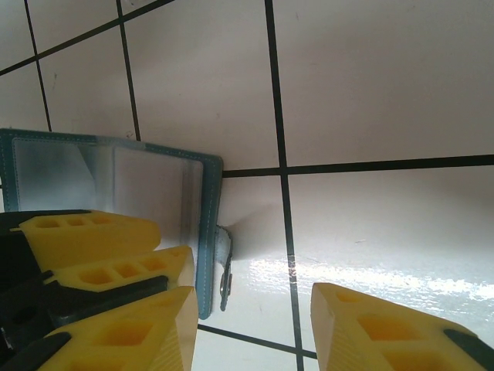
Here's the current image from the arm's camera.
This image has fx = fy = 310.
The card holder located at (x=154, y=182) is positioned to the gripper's left.
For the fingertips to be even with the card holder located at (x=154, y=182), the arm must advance 10.3 centimeters.
